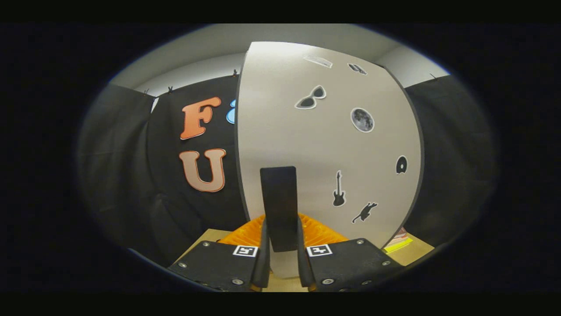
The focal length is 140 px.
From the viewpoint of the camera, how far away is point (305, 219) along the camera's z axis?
127 mm

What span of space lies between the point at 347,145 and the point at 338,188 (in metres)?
0.066

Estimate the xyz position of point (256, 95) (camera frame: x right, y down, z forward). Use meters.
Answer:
(-0.033, -0.096, 0.160)

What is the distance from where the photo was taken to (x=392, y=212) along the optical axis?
18.7cm

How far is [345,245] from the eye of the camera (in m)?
0.065

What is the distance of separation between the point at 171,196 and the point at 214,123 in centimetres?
70.9

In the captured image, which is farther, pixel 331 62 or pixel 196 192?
pixel 196 192

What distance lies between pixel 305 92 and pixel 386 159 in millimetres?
168

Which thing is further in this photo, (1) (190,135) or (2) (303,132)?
(1) (190,135)

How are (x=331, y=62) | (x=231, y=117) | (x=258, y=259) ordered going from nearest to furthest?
1. (x=258, y=259)
2. (x=331, y=62)
3. (x=231, y=117)

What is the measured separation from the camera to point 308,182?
6.65 inches

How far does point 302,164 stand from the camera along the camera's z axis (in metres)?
0.166

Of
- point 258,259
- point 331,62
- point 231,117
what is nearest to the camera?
point 258,259

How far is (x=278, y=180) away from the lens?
0.397ft

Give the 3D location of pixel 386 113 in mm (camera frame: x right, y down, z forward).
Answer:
(175, -91, 170)

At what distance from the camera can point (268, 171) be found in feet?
0.393

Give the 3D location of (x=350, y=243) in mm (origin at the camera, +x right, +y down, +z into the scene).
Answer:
(44, 59, 66)

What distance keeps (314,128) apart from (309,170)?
0.060 meters

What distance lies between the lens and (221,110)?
73.3 cm

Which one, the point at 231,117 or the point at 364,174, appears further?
the point at 231,117

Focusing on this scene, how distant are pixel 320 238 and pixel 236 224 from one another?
0.875m

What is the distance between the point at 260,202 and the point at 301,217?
0.190 ft

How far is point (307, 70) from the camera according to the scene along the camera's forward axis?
161mm
